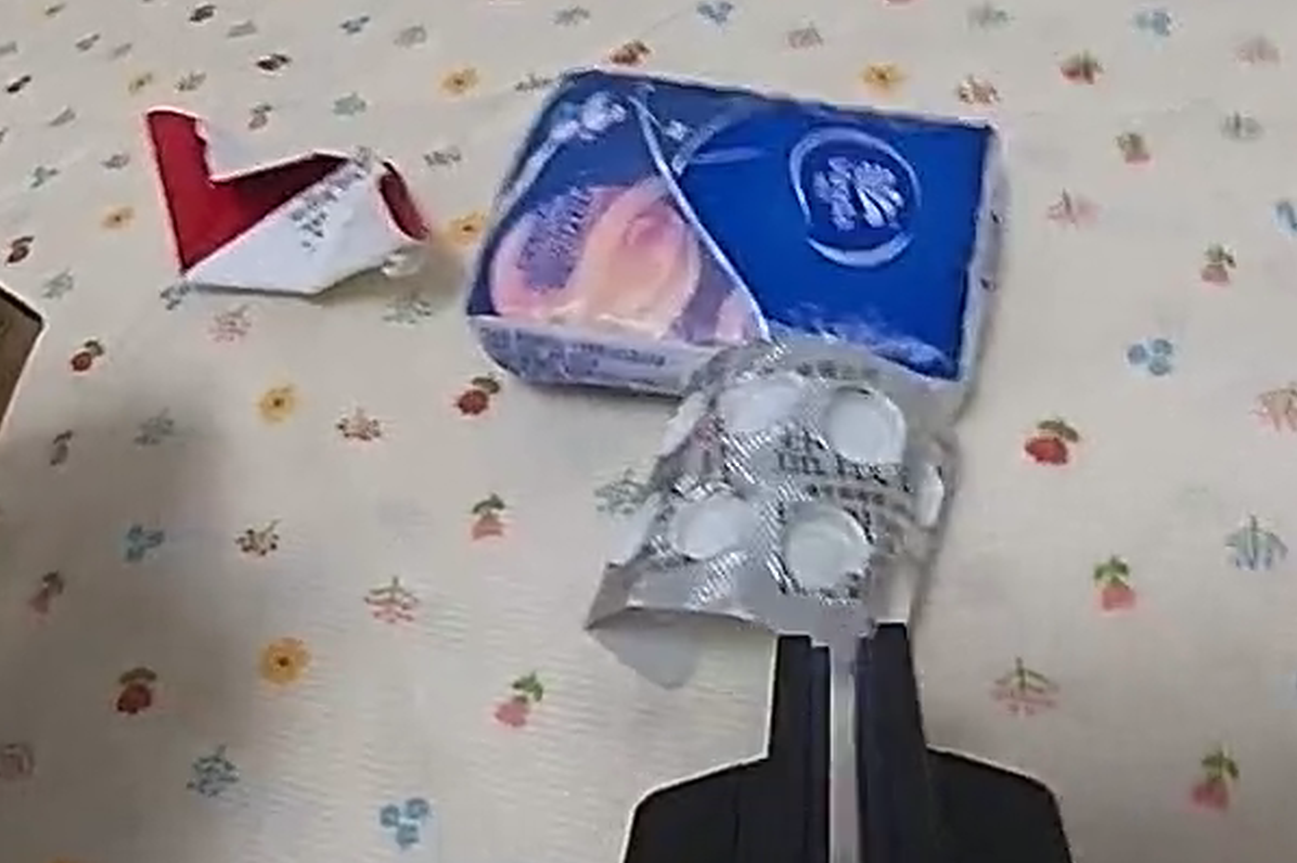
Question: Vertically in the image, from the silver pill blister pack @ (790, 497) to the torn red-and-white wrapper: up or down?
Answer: up

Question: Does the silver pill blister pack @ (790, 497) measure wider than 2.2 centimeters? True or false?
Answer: true

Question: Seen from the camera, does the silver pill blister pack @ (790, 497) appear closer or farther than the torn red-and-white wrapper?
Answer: closer

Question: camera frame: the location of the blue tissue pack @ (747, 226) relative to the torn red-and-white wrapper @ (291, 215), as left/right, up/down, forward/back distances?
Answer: 8.6 centimeters to the right / 0.5 centimeters down / 3.5 centimeters back

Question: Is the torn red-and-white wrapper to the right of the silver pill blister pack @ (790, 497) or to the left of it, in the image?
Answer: left

